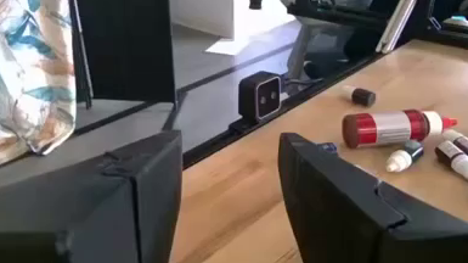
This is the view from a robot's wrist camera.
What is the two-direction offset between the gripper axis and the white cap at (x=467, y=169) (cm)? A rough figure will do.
In the tool frame, pointing the fingers straight at the white cap at (x=467, y=169) calls for a shift of 23 centimeters to the right and 14 centimeters down.

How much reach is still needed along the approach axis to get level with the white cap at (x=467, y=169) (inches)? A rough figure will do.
8 inches from the fingertips.

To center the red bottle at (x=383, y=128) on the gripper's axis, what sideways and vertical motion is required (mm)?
The sideways and vertical offset from the gripper's axis to the red bottle at (x=383, y=128) is 175 millimeters to the right and 129 millimeters down.

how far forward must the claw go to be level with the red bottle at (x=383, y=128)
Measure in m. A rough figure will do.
Estimated 0.26 meters.

